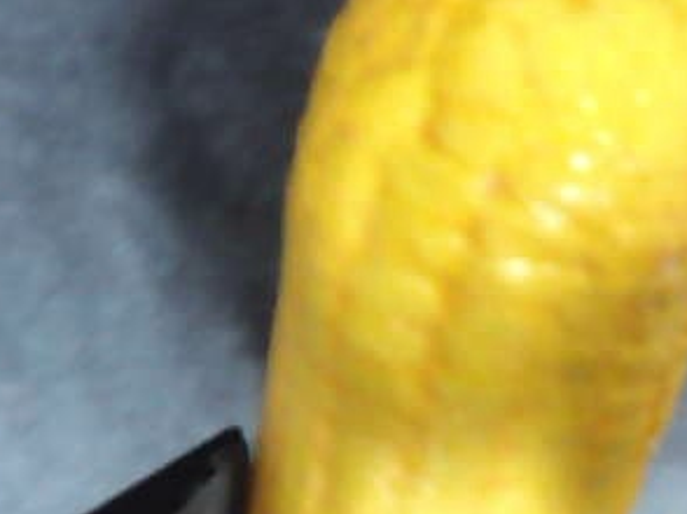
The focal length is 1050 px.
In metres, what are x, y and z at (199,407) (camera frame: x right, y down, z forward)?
(-0.020, 0.021, 0.151)

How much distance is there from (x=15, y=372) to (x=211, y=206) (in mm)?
38

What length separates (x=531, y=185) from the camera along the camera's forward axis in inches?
3.46

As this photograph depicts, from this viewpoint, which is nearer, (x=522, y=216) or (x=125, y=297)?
(x=522, y=216)

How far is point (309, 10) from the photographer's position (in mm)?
131

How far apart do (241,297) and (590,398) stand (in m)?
0.06

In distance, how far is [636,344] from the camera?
0.312 ft

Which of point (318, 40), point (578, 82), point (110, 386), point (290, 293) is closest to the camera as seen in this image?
point (578, 82)

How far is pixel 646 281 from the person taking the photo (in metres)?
0.09

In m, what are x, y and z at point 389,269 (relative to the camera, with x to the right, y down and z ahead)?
(0.004, 0.001, 0.095)

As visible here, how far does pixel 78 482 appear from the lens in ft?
0.52

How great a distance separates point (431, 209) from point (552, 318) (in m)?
0.01

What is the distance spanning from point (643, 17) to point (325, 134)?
0.03m

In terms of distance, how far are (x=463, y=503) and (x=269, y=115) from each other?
0.192 ft

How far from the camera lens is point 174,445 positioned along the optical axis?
0.15 meters

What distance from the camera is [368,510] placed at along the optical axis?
0.10m

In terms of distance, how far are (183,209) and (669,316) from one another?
0.07 m

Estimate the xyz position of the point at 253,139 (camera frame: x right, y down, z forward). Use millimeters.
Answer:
(-11, -15, 137)

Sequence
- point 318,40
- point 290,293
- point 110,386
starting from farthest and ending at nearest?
point 110,386
point 318,40
point 290,293

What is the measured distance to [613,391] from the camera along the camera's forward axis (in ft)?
0.32

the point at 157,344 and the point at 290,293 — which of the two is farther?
the point at 157,344

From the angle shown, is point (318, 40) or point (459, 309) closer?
point (459, 309)

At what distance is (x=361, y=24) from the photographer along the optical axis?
9.8 cm
